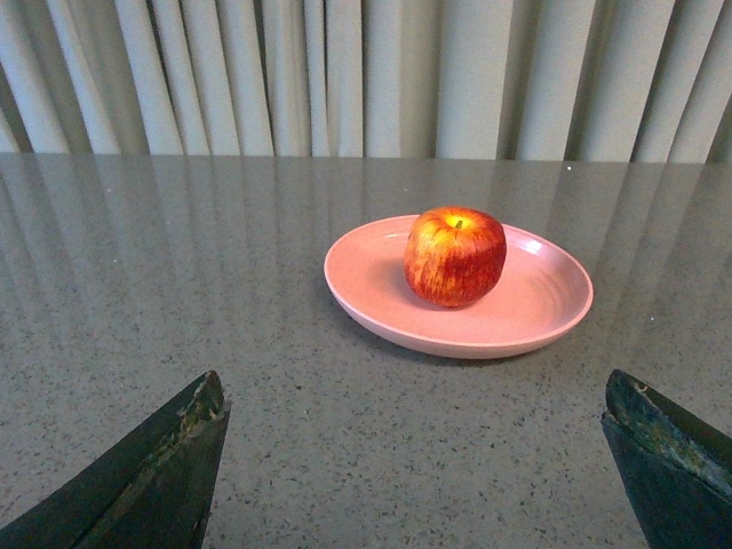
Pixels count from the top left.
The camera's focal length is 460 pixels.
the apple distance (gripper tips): 20 cm
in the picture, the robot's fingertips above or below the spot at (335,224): Below
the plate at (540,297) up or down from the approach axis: Down
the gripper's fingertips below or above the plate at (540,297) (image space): Below
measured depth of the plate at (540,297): 34 cm
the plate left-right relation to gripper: Right
